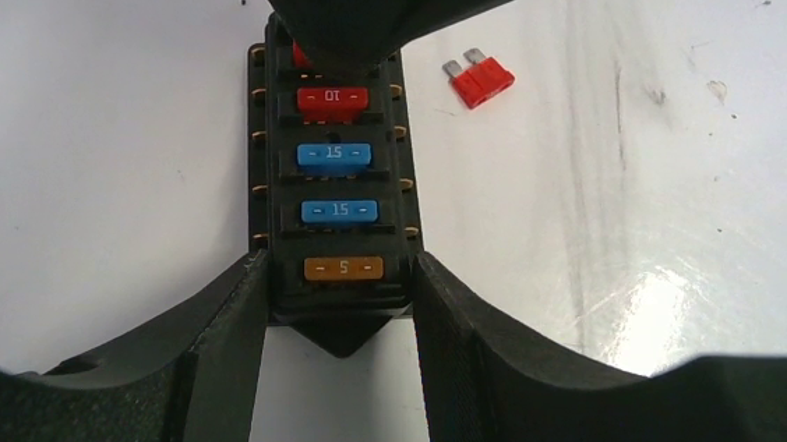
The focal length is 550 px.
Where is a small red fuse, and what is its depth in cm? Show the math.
Position in the image: (484, 80)
Edge pixels: (455, 88), (497, 63)
Size in pixels = √((497 - 455)² + (88 - 63)²) = 49 px
Real size ≈ 1.7 cm
Depth = focal length · real size / size in pixels = 550 · 1.7 / 49 = 19.1 cm
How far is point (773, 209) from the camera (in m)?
0.180
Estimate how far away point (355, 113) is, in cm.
15.3
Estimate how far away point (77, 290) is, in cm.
16.3
